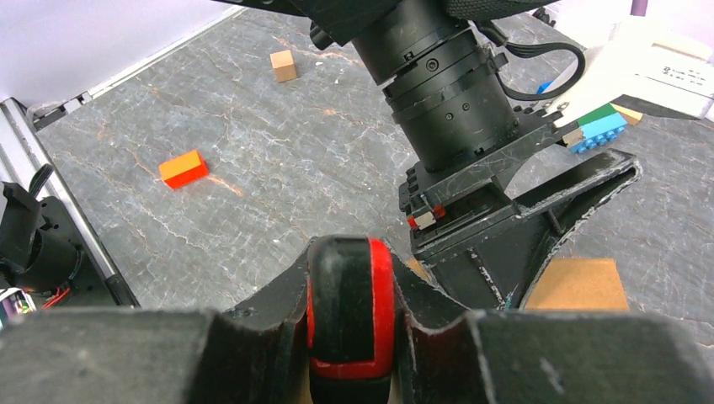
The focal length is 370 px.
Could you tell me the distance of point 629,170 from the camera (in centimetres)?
14.9

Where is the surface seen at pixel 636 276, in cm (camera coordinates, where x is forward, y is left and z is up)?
(40.3, -31.5, -8.2)

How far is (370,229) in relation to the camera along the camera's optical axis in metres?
0.438

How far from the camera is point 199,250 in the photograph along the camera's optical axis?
0.435 metres

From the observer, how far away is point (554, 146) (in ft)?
1.572

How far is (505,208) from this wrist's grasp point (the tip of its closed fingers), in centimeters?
7.0

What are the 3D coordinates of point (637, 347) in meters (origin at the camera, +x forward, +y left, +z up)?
(0.033, -0.026, -0.013)

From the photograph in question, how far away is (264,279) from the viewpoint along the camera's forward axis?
1.367 ft

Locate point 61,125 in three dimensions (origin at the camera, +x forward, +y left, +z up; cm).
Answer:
(52.4, 42.7, 11.2)

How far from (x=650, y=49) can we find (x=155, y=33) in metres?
0.702

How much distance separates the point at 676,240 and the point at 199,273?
1.827 ft

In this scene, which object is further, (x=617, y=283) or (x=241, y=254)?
(x=241, y=254)

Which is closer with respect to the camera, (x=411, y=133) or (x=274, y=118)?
(x=411, y=133)

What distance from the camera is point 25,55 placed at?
1.728ft

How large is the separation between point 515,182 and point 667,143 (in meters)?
0.216

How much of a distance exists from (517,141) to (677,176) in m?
0.434

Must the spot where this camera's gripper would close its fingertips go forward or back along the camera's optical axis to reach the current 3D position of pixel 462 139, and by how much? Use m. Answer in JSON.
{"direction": "forward", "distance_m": 0.034}

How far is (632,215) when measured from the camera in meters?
0.434

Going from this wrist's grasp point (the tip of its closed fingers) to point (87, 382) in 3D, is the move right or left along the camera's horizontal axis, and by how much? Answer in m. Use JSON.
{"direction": "left", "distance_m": 0.021}

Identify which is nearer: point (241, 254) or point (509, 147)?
point (509, 147)

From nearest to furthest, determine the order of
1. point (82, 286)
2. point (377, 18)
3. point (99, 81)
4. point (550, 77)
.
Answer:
point (377, 18) < point (82, 286) < point (550, 77) < point (99, 81)

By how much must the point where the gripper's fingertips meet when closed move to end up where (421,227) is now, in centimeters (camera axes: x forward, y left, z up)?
(3.5, -3.5, 0.4)

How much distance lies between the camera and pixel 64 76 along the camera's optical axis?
0.579 m

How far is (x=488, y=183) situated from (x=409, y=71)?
0.070 m

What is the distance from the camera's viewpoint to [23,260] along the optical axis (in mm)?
327

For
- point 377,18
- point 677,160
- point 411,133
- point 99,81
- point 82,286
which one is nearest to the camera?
point 377,18

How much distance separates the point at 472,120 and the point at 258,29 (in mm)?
529
